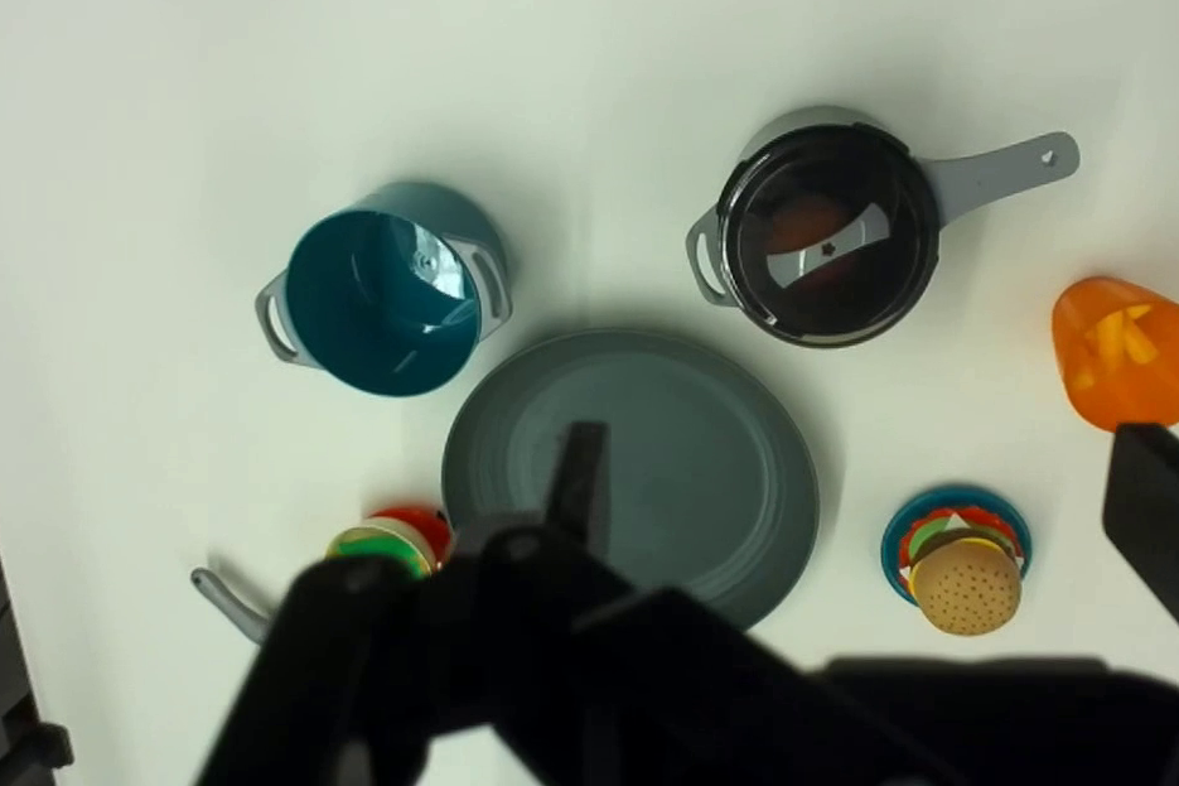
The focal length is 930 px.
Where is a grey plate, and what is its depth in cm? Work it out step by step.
Location: (714, 481)
Opposite edges: (470, 397), (816, 521)
Apparent span = √((816 - 470)² + (521 - 397)²) = 368 px
True span ≈ 24.3 cm
Depth = focal length × true span / apparent span = 930 × 24.3 / 368 = 61.4 cm
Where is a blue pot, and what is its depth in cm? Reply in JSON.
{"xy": [389, 295], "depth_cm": 61.0}
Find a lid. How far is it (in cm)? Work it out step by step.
Location: (831, 220)
Opposite edges: (830, 125), (830, 345)
Apparent span = 345 - 125 = 220 px
True span ≈ 11.4 cm
Depth = focal length × true span / apparent span = 930 × 11.4 / 220 = 48.2 cm
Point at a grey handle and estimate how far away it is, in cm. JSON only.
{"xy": [971, 182], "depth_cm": 50.3}
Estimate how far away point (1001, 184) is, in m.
0.523
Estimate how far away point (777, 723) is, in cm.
7.9
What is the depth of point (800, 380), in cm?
60.6
